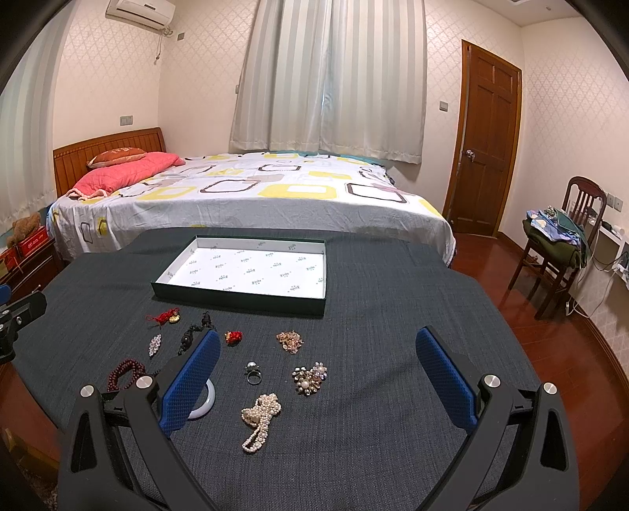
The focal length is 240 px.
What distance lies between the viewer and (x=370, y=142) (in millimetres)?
1786

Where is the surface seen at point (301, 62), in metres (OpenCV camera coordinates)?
(-0.129, -1.651, 1.463)

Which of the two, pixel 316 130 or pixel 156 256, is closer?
pixel 156 256

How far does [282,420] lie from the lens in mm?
231

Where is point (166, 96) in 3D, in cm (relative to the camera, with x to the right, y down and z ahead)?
(-149.8, -165.9, 161.0)

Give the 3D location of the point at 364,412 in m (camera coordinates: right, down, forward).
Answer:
(0.056, 0.178, 0.244)

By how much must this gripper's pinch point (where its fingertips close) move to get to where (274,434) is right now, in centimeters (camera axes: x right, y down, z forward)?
(-4.8, 15.3, 8.5)

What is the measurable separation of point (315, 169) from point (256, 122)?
994 mm

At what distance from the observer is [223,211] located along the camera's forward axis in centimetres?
72.0

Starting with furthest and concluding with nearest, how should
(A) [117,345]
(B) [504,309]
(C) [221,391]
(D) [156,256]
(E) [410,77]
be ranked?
(E) [410,77], (B) [504,309], (D) [156,256], (A) [117,345], (C) [221,391]

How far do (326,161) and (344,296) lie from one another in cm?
139.7

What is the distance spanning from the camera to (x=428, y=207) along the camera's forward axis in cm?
78.2

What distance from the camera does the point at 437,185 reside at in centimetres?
201.8

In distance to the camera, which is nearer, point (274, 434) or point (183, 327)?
point (274, 434)

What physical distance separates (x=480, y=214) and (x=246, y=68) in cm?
267.1

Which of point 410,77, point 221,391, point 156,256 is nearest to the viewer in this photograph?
point 221,391

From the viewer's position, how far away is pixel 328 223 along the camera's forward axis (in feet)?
2.340

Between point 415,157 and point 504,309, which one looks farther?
point 415,157

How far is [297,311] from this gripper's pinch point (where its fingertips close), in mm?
263

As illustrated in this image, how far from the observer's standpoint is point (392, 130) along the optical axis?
1.735 meters

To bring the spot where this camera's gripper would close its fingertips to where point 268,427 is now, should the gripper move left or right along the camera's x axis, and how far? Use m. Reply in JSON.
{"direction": "left", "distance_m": 0.056}

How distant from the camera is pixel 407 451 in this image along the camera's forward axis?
7.65 inches

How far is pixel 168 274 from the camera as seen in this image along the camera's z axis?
1.428 feet

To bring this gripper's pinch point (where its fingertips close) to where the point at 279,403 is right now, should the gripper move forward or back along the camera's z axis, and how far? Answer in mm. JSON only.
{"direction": "forward", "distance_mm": 122}

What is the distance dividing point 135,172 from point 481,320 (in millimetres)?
1760

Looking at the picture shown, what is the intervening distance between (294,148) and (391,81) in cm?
103.5

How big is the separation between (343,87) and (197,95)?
4.430 feet
